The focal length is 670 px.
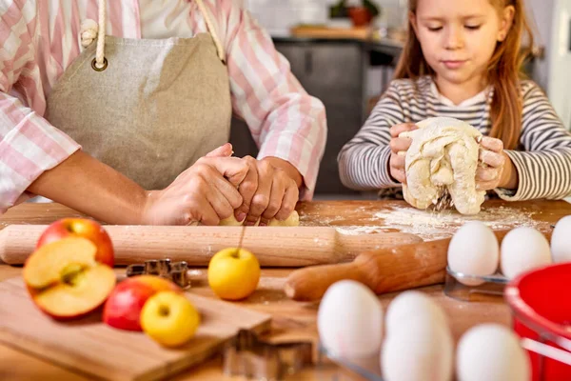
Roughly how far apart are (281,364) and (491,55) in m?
1.39

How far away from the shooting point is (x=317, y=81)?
461cm

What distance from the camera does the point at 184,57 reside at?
58.4 inches

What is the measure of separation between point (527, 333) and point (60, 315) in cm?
49

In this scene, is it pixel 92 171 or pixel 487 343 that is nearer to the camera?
pixel 487 343

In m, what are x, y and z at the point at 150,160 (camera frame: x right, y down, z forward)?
(-0.30, -0.07, 1.49)

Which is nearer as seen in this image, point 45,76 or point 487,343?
point 487,343

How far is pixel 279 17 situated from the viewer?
5363mm

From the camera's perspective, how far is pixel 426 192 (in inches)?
55.2

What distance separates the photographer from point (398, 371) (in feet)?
1.78

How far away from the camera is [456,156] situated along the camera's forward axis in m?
1.34

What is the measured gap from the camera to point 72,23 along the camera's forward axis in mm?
1387

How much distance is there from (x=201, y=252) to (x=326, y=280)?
0.79 ft

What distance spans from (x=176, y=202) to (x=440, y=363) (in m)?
0.69

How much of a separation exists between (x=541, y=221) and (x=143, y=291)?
2.90ft

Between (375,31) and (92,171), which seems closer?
(92,171)

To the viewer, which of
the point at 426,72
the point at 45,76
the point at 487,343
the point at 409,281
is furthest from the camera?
the point at 426,72

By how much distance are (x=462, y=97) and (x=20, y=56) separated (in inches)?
45.0

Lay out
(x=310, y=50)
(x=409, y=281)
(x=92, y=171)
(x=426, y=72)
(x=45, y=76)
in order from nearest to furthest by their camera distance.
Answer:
1. (x=409, y=281)
2. (x=92, y=171)
3. (x=45, y=76)
4. (x=426, y=72)
5. (x=310, y=50)

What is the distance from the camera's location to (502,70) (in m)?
1.82

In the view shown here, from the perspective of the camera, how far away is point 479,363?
0.52 m

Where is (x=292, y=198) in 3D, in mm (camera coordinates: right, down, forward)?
(14, 15, 1281)

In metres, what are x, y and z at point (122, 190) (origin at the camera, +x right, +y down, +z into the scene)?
(-0.28, 0.00, 1.17)
